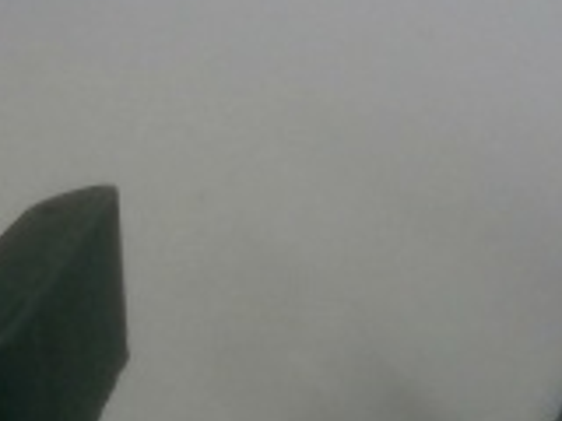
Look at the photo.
Prompt: which one is more distant the surface at (142, 243) or the surface at (43, 331)
Response: surface at (142, 243)

Prompt: Which is the far one, the surface at (310, 71) or the surface at (360, 236)?
Response: surface at (310, 71)

Prompt: the depth at the surface at (479, 345)? (in metres) No need to be exact. Leave out the unit.
Response: 0.15

